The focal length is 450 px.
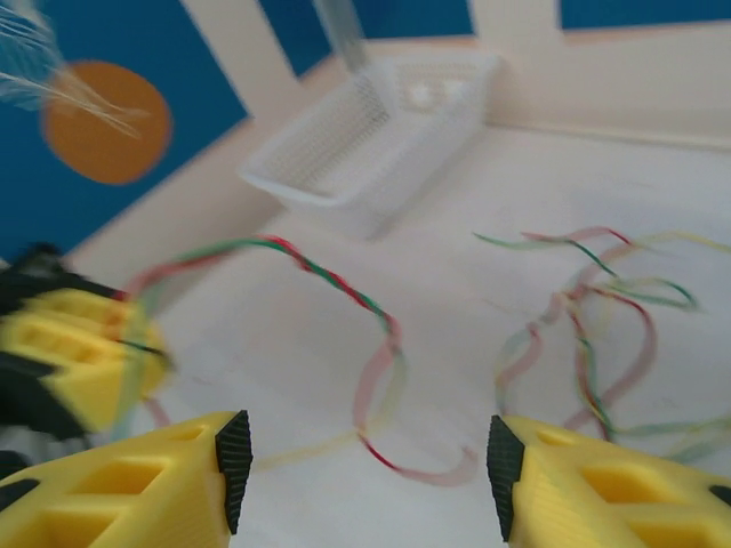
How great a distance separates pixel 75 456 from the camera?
7.2cm

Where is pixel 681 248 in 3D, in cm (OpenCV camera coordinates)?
(30.4, -2.5, 42.5)

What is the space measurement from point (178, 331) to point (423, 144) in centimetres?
42.2

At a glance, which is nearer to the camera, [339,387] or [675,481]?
[675,481]

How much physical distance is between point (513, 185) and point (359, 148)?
0.994ft

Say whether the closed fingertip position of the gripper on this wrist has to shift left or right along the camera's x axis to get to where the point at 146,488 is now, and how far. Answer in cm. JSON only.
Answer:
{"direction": "left", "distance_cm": 3.4}

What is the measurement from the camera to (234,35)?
690 millimetres

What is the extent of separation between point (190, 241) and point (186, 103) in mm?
217

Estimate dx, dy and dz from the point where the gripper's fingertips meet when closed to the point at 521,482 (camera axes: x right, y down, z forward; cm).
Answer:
(2.6, 0.2, -1.7)

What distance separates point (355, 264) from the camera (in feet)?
1.928

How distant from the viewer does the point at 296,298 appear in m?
0.585

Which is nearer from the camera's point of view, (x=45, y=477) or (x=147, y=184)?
(x=45, y=477)

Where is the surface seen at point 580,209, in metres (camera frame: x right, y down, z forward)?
(0.247, -0.073, 0.506)

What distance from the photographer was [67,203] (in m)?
0.613

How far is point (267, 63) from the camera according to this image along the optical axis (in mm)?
739

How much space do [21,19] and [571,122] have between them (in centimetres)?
70.7

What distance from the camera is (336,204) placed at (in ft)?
1.682

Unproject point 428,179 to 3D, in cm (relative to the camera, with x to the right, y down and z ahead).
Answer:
(9.3, -13.3, 63.3)

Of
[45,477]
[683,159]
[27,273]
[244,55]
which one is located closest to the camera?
[45,477]

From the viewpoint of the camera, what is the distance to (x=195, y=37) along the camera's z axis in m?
0.654

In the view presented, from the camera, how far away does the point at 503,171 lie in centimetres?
60.7

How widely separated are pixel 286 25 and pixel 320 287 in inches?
18.22

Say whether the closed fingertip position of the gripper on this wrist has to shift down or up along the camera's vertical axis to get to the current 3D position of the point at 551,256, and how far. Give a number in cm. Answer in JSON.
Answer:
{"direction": "up", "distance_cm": 5.3}

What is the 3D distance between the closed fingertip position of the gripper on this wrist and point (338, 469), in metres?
0.339

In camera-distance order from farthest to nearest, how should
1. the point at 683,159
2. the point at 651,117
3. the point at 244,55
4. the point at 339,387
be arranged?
the point at 244,55 > the point at 651,117 > the point at 683,159 > the point at 339,387

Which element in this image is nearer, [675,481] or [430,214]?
[675,481]

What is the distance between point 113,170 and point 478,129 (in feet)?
1.754
